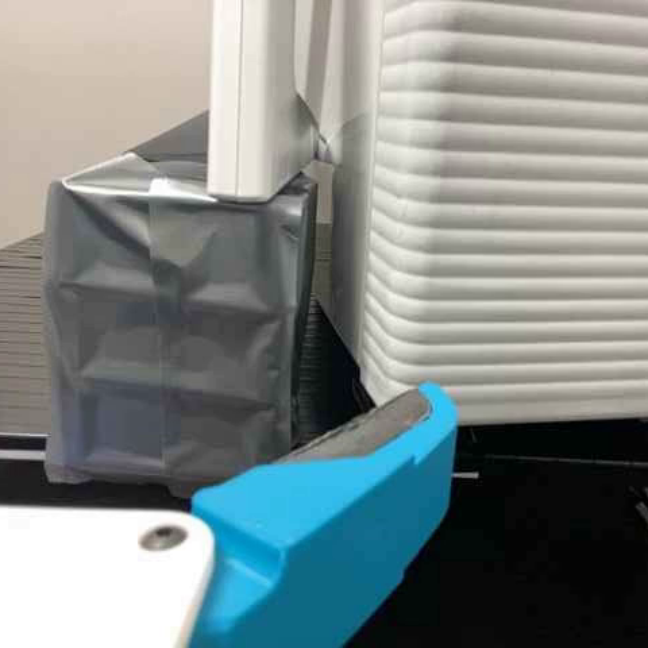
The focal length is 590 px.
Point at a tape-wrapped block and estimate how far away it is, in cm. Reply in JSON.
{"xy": [172, 338], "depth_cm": 21.0}
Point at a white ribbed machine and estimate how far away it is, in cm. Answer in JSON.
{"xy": [571, 215], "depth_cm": 18.1}
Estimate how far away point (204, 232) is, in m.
0.195
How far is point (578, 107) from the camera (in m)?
0.170
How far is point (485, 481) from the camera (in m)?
0.281
